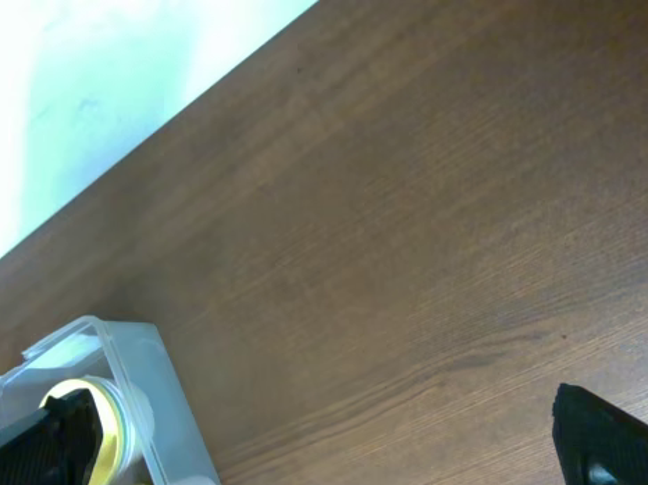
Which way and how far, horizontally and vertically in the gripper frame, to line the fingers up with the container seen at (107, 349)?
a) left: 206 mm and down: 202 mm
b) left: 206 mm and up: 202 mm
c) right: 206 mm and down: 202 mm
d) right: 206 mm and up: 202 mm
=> a) left: 206 mm and down: 202 mm
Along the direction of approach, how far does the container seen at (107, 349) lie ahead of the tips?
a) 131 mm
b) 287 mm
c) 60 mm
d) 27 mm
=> b) 287 mm
